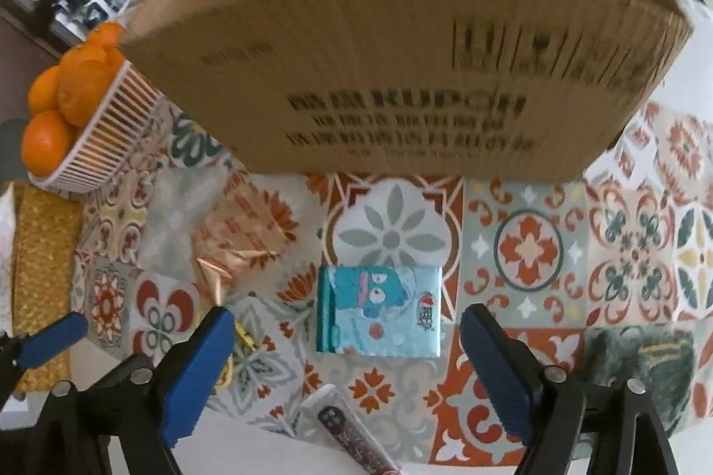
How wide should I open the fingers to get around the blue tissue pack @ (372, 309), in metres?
0.068 metres

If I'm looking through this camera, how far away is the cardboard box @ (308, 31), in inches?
3.6 inches

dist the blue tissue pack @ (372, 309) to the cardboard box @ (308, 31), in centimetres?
13.8 centimetres

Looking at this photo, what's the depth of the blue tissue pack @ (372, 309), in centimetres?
17.0 centimetres

